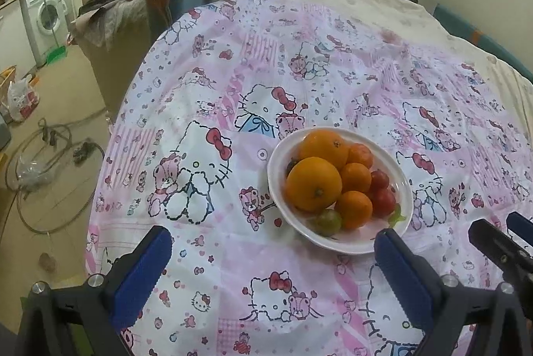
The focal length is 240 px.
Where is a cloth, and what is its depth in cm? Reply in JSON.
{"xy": [310, 300], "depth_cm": 20.9}
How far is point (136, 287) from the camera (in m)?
0.067
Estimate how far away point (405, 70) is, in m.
0.520
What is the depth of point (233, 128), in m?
0.334
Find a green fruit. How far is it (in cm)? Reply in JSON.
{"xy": [328, 221], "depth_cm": 24.6}
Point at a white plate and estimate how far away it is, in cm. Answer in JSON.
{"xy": [402, 183], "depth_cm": 30.2}
